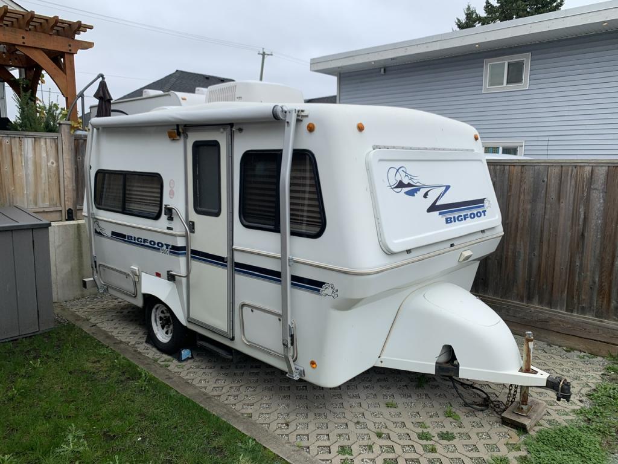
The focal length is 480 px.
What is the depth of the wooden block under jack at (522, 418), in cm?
374.6
